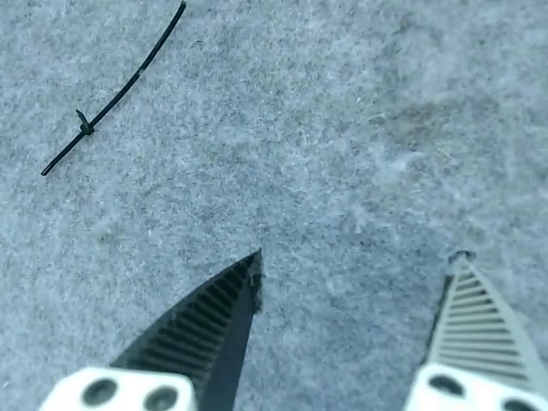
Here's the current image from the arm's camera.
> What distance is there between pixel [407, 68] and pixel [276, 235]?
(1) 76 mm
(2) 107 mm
(1) 76 mm
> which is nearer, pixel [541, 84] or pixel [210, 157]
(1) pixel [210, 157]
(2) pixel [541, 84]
(2) pixel [541, 84]
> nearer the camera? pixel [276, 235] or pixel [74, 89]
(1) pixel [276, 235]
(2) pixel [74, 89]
(1) pixel [276, 235]
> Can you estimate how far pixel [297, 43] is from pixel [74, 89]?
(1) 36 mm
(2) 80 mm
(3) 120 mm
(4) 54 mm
(3) 120 mm
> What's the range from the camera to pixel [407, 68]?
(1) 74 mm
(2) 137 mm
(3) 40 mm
(2) 137 mm
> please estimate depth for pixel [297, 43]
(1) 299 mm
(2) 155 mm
(2) 155 mm
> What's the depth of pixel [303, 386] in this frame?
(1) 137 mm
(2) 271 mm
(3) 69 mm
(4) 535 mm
(1) 137 mm
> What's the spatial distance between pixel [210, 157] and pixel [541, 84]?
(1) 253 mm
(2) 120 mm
(2) 120 mm
